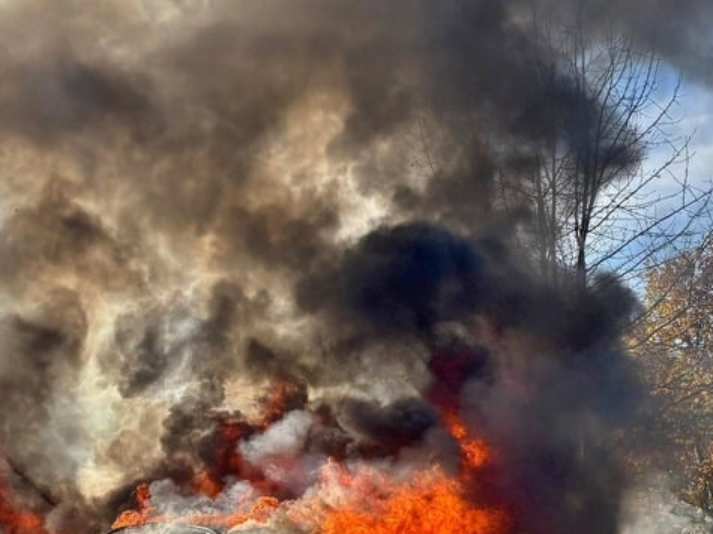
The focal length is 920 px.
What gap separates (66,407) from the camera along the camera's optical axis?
13238mm

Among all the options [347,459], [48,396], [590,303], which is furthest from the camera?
[48,396]

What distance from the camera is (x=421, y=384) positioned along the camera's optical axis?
996 cm

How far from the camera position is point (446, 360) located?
9977 mm

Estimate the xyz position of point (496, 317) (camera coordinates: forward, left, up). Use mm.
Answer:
(10274, -1578, -567)

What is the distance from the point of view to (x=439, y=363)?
9.98 meters

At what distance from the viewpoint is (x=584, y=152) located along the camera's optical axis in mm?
11744

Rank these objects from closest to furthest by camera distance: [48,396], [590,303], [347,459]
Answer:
[347,459] < [590,303] < [48,396]

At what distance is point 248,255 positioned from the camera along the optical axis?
1187 cm

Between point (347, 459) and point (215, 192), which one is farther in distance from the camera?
point (215, 192)

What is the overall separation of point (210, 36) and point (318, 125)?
6.44 ft

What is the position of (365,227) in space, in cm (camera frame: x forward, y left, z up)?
(1129, -12, 48)

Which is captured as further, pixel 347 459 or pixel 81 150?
pixel 81 150

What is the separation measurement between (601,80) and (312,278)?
448 centimetres

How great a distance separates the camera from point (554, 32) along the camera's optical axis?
1168 centimetres

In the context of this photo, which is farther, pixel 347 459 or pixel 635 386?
pixel 635 386

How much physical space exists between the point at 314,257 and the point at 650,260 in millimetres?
4641

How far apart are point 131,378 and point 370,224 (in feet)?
13.0

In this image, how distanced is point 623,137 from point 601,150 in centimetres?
38

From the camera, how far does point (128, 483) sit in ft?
39.1

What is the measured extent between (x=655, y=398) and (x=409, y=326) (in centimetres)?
415

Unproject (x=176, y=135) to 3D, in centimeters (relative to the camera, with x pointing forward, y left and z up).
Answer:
(1249, 238, 174)

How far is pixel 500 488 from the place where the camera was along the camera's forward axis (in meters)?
9.19
